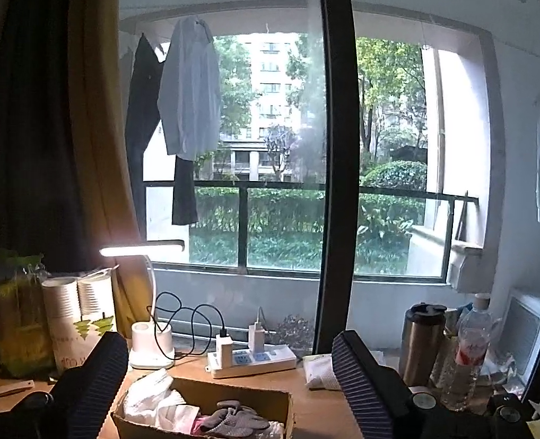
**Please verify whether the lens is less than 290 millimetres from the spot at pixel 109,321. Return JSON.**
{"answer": false}

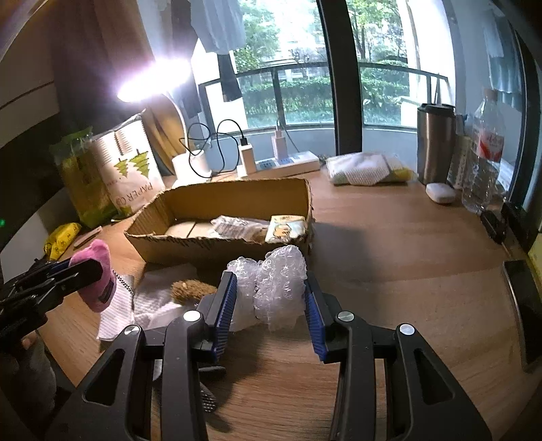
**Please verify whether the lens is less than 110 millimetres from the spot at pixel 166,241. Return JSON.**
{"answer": false}

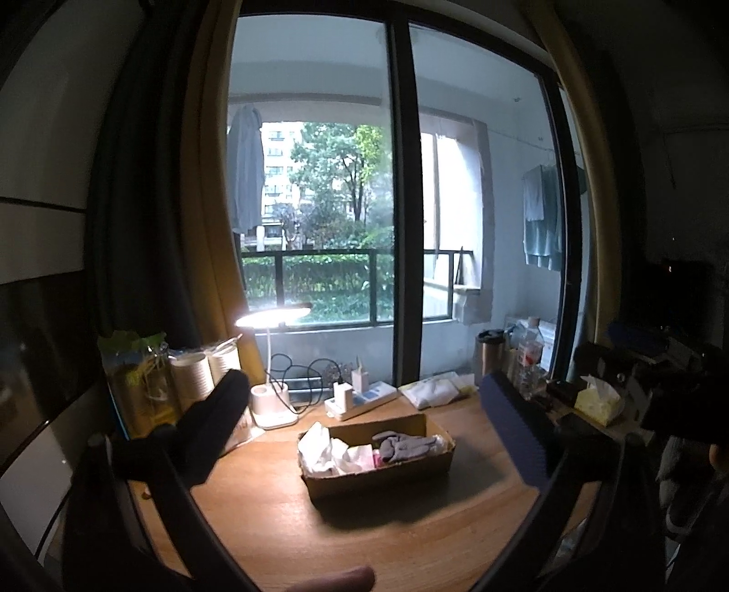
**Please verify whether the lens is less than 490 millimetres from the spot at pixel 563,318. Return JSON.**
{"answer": false}

